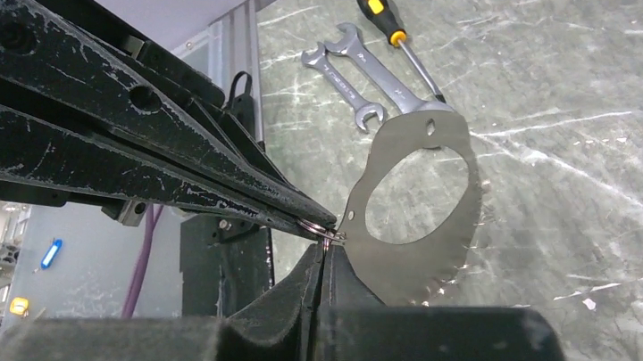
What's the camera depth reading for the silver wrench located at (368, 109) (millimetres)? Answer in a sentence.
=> Measured from the camera, the silver wrench located at (368, 109) is 407 millimeters away.
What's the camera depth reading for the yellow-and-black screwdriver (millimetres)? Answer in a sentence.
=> Measured from the camera, the yellow-and-black screwdriver is 434 millimeters away.
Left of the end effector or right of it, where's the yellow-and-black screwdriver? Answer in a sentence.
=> With respect to the fingers, the yellow-and-black screwdriver is located on the right.
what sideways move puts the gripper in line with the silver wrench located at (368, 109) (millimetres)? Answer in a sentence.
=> The left/right displacement of the silver wrench located at (368, 109) relative to the tool tip is 32 millimeters right.
